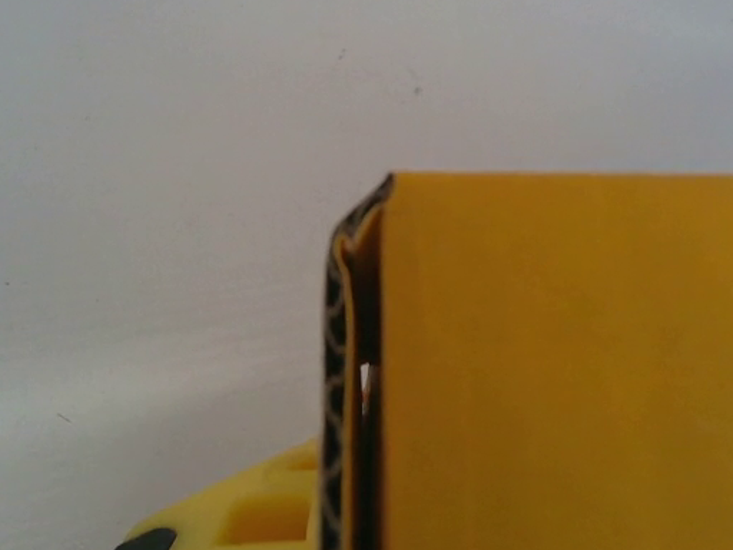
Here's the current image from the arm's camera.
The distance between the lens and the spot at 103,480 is 169 millimeters.
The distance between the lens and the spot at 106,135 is 189 millimeters.
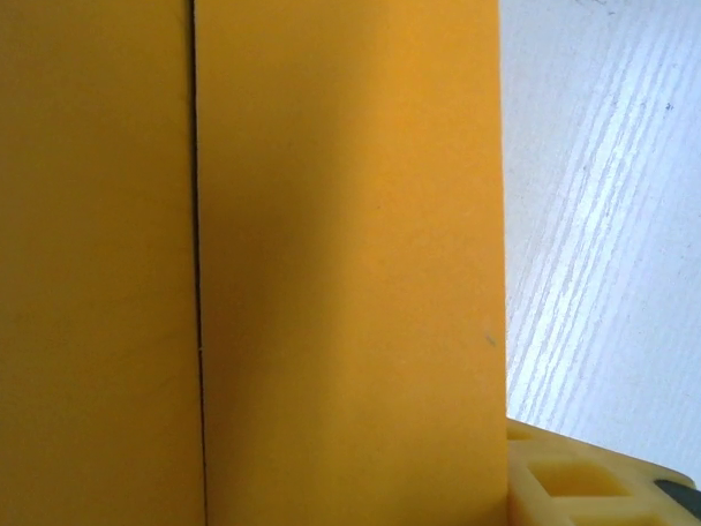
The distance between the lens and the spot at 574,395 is 173 millimeters.
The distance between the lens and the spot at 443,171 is 60 millimeters.
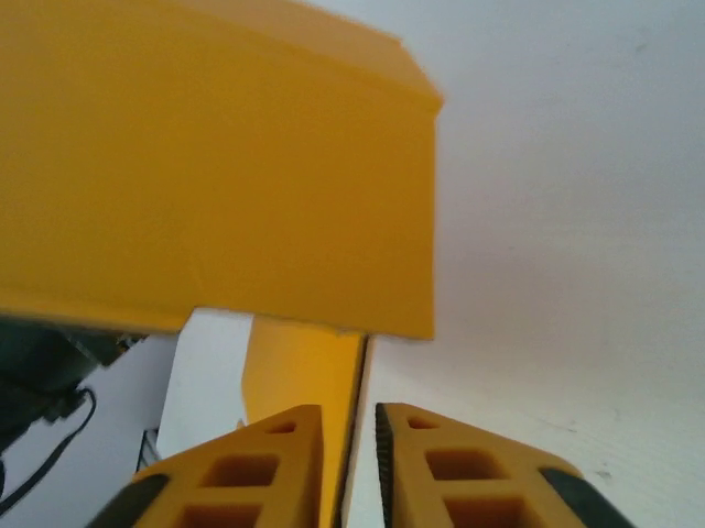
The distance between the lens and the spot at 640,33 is 214 millimeters.
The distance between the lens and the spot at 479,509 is 60 millimeters.
